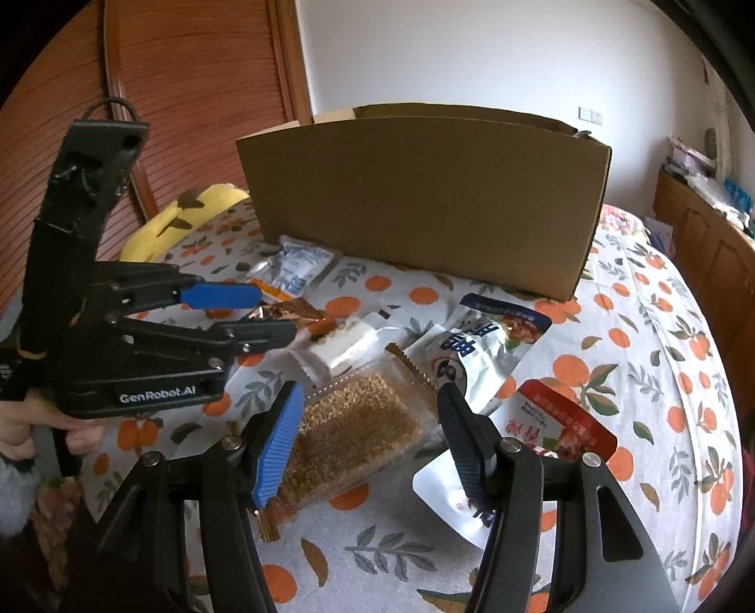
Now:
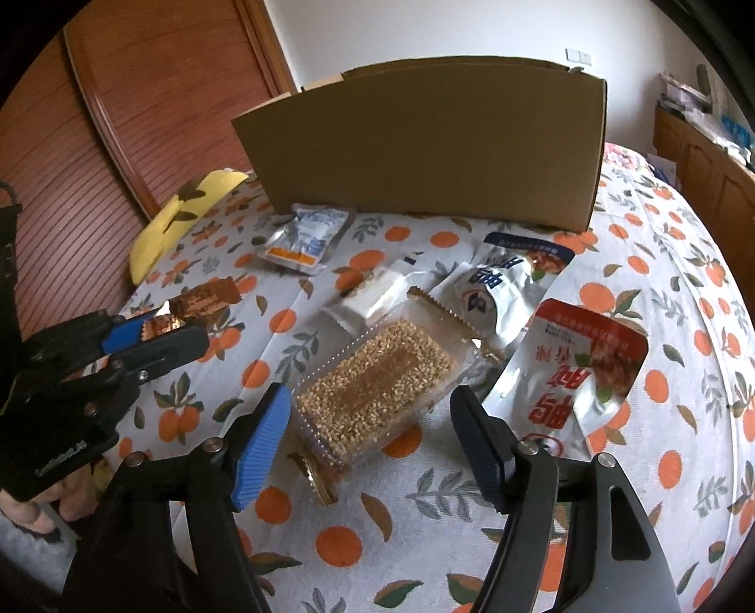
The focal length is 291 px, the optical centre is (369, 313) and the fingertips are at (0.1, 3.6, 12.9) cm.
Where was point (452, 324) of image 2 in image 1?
[421, 388]
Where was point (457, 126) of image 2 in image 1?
[452, 181]
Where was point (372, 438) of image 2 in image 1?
[321, 488]
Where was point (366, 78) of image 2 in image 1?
[372, 121]
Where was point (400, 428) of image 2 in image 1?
[350, 483]
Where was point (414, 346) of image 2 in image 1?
[380, 405]
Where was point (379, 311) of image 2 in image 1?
[345, 363]
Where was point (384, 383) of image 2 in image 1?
[342, 437]
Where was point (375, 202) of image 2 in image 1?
[361, 247]
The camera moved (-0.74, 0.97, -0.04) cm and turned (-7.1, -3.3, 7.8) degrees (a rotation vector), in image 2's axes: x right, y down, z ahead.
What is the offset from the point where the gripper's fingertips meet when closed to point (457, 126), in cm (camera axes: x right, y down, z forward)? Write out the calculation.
Match in image 1: (452, 181)
Lens distortion: too large to triangulate
Depth ≈ 15.7 cm
Right of the camera ≈ 5.8 cm
Down from the camera ≈ -12.4 cm
From the fingertips = (right, down, depth) - fingertips = (5.8, -12.4, 15.7) - (0.1, 3.6, 12.9) = (5.7, -16.0, 2.8) cm
Between the fingers? no
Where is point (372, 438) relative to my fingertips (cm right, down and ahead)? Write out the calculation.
Match in image 1: (321, 488)
Lens distortion: too large to triangulate
Depth ≈ 11.1 cm
Right of the camera ≈ 0.1 cm
Down from the camera ≈ 5.1 cm
From the fingertips = (right, down, depth) - fingertips = (0.1, 5.1, 11.1) - (0.1, 3.6, 12.9) = (0.0, 1.5, -1.8) cm
Between the fingers? yes
